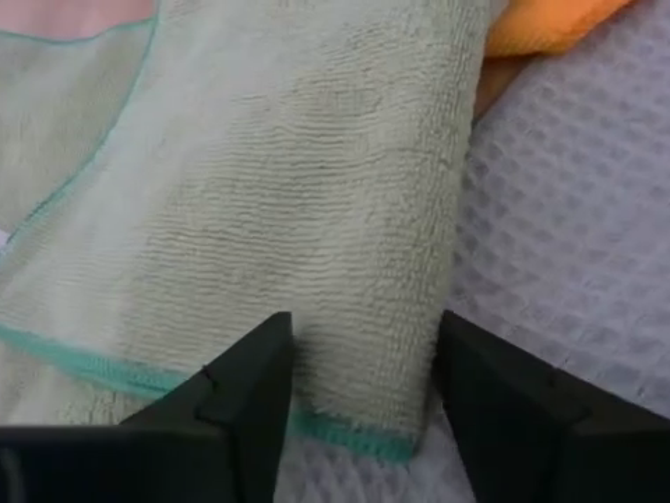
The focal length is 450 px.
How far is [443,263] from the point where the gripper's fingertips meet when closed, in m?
0.027

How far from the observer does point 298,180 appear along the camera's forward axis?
0.138 m

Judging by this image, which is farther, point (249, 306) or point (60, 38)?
point (60, 38)

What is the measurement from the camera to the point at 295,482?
117 mm

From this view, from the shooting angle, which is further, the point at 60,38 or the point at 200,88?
the point at 60,38

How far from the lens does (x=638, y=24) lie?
13.7 centimetres

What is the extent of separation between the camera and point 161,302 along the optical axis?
14.3 cm

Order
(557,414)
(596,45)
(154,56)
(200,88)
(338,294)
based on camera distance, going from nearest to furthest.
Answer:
(557,414) → (338,294) → (596,45) → (200,88) → (154,56)

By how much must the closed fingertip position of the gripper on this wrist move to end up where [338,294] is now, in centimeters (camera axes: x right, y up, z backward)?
(-0.6, 0.9, -0.7)

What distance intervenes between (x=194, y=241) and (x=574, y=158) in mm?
117

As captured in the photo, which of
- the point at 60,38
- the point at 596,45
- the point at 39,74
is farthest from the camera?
the point at 60,38

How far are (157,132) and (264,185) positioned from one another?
8.3cm

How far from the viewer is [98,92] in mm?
237

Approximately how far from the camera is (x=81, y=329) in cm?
15.5

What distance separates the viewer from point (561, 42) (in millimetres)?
140

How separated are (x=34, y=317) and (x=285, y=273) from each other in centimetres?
11.7

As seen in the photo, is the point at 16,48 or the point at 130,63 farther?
the point at 16,48

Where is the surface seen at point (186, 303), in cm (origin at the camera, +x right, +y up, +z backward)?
(-4.6, -1.6, -13.9)

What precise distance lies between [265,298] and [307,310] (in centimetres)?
1.6

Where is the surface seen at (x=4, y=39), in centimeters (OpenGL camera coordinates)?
(-21.2, 13.6, -28.3)

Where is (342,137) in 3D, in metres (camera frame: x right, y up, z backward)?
(0.002, 0.035, -0.138)

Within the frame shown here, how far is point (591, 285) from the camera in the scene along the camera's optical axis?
0.114 meters

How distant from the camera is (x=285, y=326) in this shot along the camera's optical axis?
3.78 inches

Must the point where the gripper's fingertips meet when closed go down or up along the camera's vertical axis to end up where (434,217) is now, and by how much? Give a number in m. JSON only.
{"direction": "up", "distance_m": 0.029}

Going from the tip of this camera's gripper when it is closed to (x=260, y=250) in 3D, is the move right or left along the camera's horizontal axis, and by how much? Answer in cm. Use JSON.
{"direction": "left", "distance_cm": 3.0}

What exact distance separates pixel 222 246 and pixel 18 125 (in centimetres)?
19.1

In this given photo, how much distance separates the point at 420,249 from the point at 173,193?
93 mm
